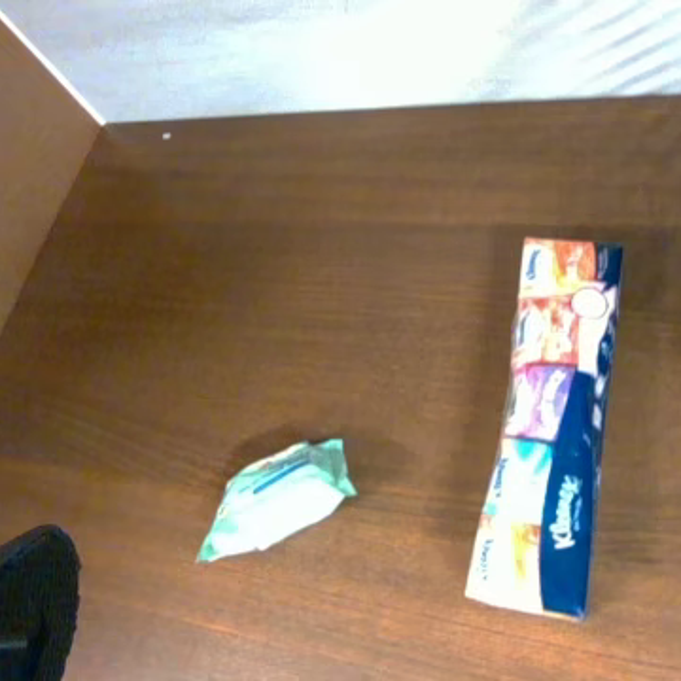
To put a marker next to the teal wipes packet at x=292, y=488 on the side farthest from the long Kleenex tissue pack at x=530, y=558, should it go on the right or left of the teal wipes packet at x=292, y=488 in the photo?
left
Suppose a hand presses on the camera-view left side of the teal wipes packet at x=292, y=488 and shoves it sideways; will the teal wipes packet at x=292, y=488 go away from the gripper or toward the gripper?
toward the gripper
